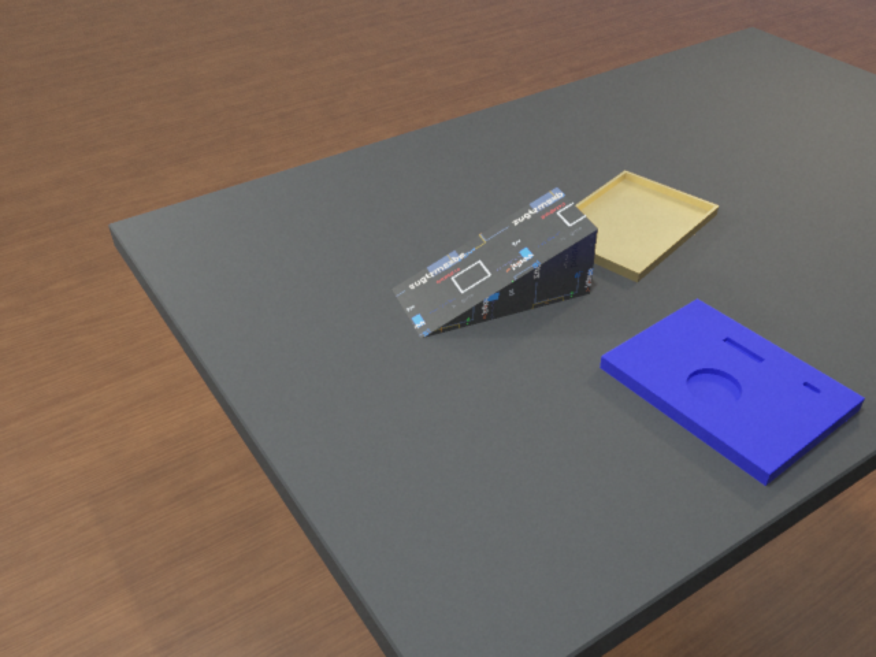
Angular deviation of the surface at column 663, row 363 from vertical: 90 degrees
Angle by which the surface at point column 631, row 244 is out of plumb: 90 degrees
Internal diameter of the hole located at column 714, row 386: 4.4 cm
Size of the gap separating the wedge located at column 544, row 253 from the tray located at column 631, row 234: 0.9 cm
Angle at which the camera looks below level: 40 degrees
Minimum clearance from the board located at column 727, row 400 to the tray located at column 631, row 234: 6.1 cm
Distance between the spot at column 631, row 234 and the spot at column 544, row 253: 15.4 cm
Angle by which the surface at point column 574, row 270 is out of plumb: 0 degrees
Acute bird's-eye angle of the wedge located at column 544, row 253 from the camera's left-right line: 22 degrees
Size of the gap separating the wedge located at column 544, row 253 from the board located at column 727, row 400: 7.7 cm
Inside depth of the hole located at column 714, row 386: 0.6 cm
